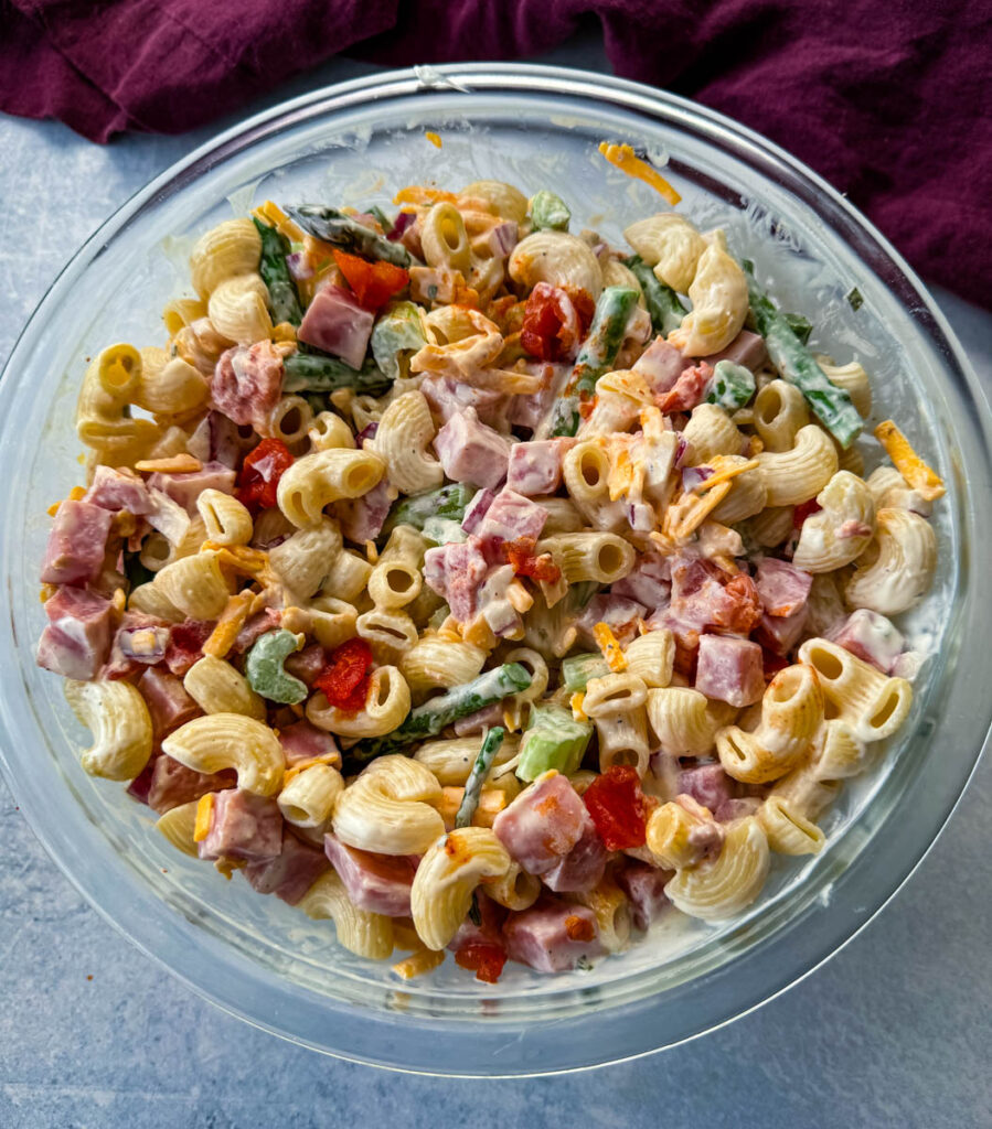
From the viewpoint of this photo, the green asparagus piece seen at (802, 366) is 0.400 m away.
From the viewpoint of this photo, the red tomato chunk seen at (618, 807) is 0.370 m away.
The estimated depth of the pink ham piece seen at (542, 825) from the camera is 0.361 m.
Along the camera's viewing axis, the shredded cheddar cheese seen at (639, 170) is 0.432 m out.
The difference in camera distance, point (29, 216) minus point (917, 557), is 0.105 m.
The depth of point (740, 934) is 0.381 m.
